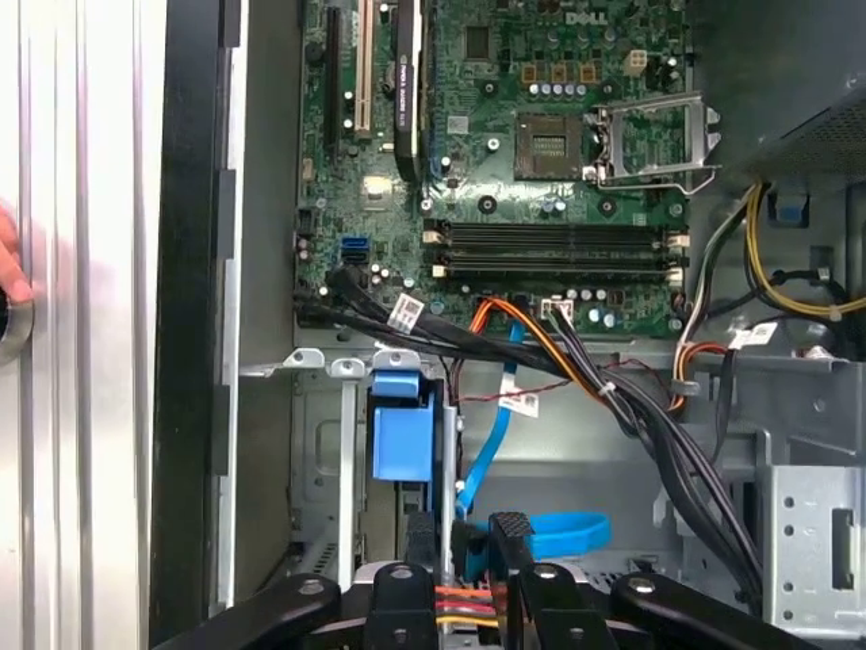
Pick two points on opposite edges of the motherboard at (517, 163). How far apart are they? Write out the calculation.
Actual span: about 23.2 cm
Edges: (301, 157), (674, 169)
Span in pixels = sqrt((674 - 301)^2 + (169 - 157)^2) = 373 px
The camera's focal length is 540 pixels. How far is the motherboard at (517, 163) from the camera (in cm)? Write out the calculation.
Depth = focal length * actual span / span in pixels = 540 * 23.2 / 373 = 33.6 cm
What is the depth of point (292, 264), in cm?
34.2
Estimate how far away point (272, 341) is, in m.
0.29
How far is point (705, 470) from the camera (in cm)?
25.1
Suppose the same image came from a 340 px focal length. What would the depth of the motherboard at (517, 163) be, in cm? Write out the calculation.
Depth = focal length * actual span / span in pixels = 340 * 23.2 / 373 = 21.1 cm
